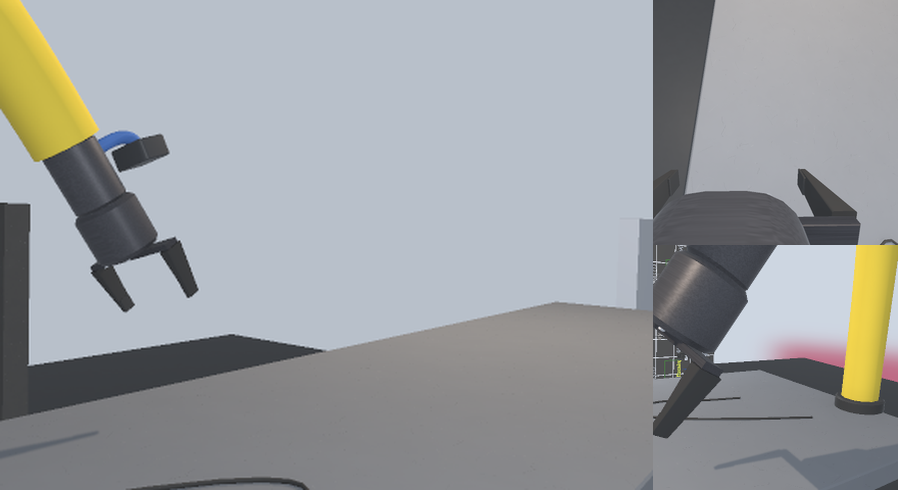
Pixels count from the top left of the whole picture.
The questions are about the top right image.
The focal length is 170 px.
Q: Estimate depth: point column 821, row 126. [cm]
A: Around 31 centimetres.
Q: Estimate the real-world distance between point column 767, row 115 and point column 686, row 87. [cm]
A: Just about 112 centimetres.
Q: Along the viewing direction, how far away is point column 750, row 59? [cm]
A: 30 centimetres from the camera.
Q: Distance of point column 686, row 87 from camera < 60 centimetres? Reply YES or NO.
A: NO
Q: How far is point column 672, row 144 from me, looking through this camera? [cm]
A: It's roughly 103 centimetres from the lens.
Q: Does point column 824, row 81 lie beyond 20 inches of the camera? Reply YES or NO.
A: NO
